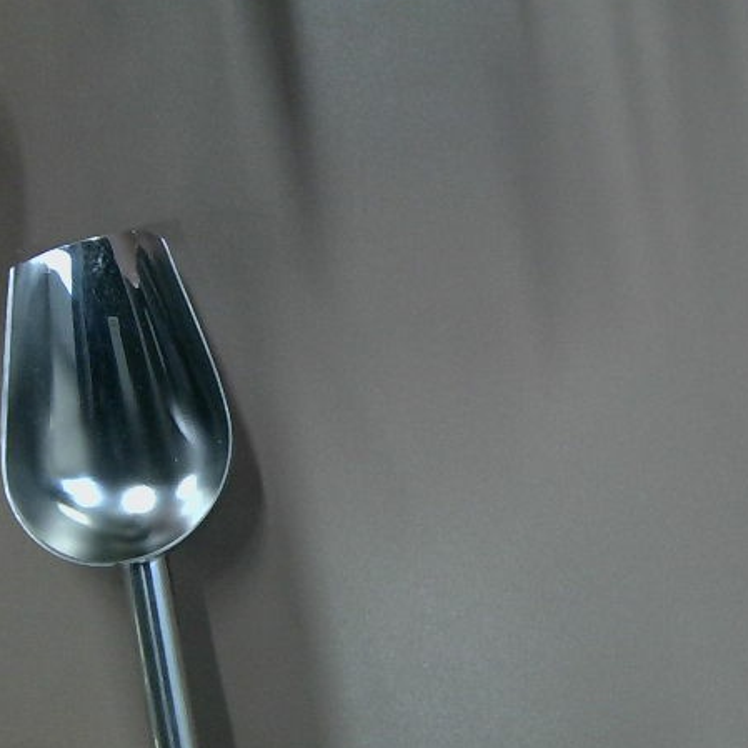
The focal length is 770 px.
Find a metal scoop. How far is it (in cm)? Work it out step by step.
Position in the image: (114, 403)
Endpoints: (14, 512), (207, 512)
Size in pixels = 207 - 14 = 193 px
Real size ≈ 7.8 cm
Depth = focal length × real size / size in pixels = 770 × 7.8 / 193 = 31.1 cm
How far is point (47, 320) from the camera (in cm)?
33.2
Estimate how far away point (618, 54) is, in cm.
35.2
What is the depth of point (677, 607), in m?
0.364
